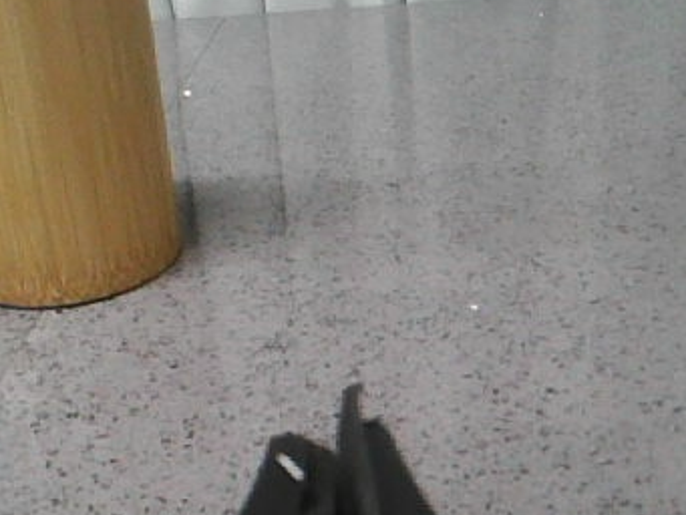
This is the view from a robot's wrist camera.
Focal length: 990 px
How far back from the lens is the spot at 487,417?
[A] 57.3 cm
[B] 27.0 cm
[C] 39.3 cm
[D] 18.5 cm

B

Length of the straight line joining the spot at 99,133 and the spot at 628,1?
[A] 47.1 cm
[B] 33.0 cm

A

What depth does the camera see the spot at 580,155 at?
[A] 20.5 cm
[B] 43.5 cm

B

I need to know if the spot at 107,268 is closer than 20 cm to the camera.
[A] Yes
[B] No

B

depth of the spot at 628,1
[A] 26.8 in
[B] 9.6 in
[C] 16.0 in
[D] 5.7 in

A

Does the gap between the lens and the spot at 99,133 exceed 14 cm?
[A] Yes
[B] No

A

